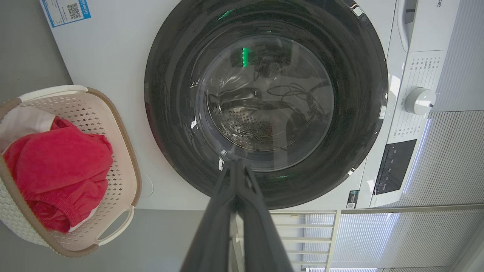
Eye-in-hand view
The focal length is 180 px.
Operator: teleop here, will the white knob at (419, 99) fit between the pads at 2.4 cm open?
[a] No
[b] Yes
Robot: [a] No
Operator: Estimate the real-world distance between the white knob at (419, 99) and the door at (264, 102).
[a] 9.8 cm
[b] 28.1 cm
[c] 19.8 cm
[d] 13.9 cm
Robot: [b] 28.1 cm
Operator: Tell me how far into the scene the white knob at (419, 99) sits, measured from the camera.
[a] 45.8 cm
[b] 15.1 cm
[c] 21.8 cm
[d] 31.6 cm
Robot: [d] 31.6 cm
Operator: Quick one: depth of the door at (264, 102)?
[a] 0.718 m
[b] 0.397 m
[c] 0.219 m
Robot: [b] 0.397 m
